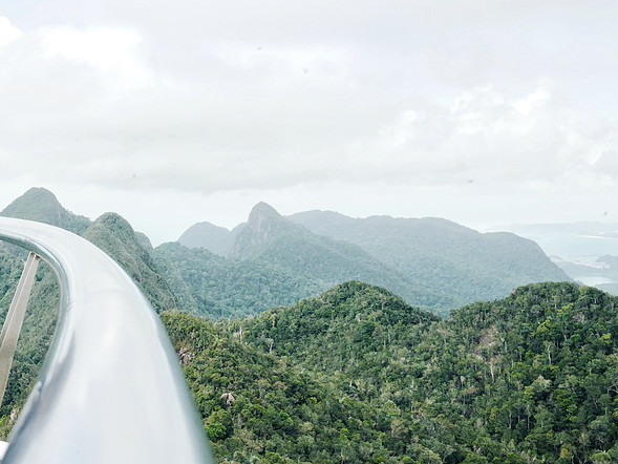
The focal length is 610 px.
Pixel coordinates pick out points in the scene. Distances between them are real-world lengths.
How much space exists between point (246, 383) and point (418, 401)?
19.4 m

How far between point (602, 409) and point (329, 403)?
21.1m

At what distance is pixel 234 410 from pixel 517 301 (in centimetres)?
3624

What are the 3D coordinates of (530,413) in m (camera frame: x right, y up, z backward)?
(17.50, -14.58, -54.09)

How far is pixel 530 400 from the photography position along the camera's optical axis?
180 ft

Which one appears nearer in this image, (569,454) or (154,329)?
(154,329)

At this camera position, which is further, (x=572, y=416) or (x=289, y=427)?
(x=572, y=416)

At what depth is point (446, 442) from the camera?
50.3 m

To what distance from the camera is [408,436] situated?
4956 cm

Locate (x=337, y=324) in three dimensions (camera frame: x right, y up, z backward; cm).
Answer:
(274, -1020, -6951)

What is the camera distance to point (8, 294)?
1607 millimetres

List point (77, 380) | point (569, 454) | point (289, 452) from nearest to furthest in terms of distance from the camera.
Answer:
point (77, 380) → point (289, 452) → point (569, 454)

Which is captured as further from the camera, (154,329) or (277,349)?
(277,349)

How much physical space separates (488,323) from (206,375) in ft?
110

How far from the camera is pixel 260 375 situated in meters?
46.4

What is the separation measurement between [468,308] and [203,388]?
3651 centimetres

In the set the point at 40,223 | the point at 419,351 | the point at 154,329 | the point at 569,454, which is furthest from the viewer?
the point at 419,351

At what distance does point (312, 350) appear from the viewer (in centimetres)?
6790

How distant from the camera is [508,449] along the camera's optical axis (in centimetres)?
5053

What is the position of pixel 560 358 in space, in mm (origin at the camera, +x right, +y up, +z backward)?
(21358, -10837, -57951)

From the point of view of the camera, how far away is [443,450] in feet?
161

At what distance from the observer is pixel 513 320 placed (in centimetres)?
6425

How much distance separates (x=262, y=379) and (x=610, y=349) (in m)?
30.7
